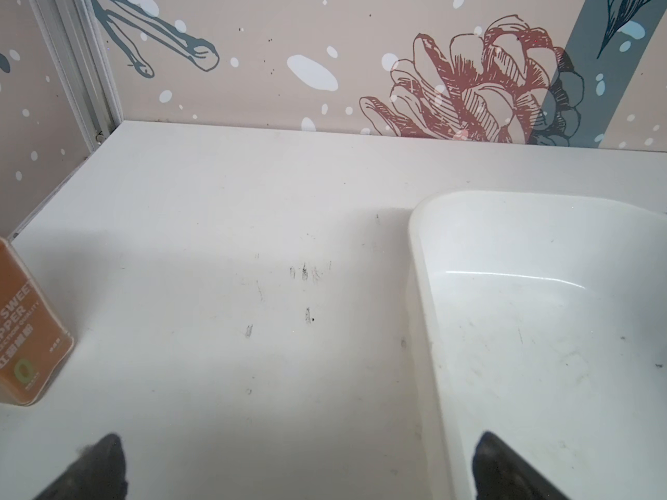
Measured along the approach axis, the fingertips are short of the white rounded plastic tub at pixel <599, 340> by 0.11 metres.
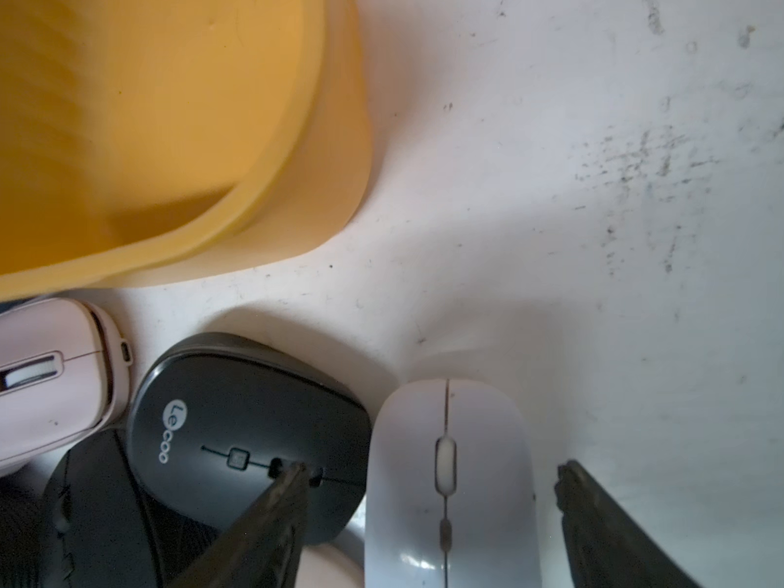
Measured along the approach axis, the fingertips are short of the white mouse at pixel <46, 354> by 0.04 metres.
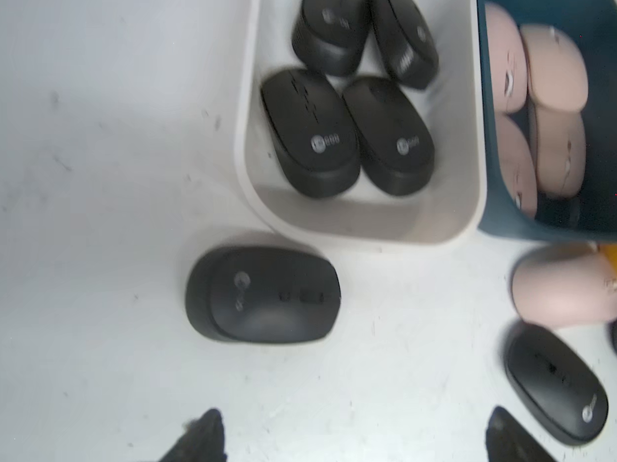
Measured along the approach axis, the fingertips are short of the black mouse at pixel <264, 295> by 0.10 metres.
